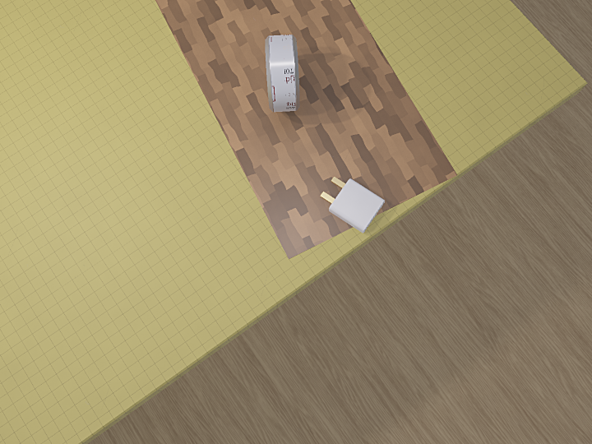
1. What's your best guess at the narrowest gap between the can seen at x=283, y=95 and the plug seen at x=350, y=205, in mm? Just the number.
87
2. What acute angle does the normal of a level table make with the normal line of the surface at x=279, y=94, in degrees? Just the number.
60
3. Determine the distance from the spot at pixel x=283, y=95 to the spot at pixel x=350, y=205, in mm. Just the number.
142
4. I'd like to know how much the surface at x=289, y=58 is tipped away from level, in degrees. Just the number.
7
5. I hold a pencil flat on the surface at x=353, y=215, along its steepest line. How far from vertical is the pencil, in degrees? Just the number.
89
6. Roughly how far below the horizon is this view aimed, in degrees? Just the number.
74
